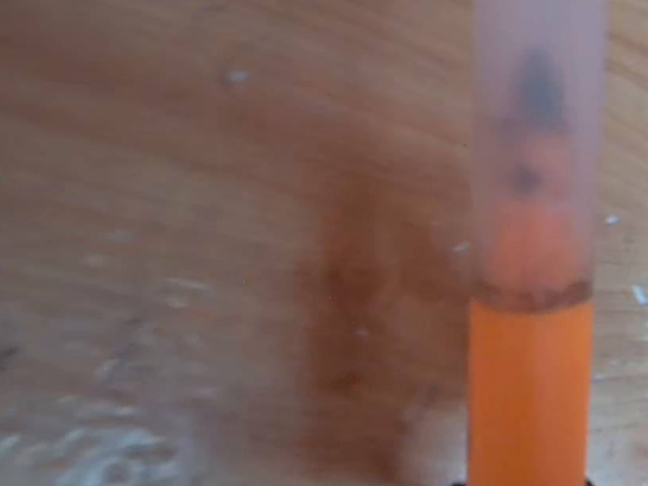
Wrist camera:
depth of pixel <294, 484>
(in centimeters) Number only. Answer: 11.8
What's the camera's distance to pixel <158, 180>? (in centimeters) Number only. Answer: 11.2
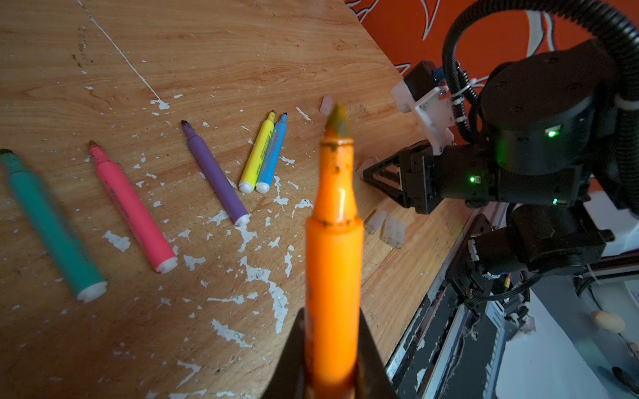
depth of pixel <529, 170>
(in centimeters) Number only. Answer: 16.8
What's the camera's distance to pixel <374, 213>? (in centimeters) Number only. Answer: 31.2
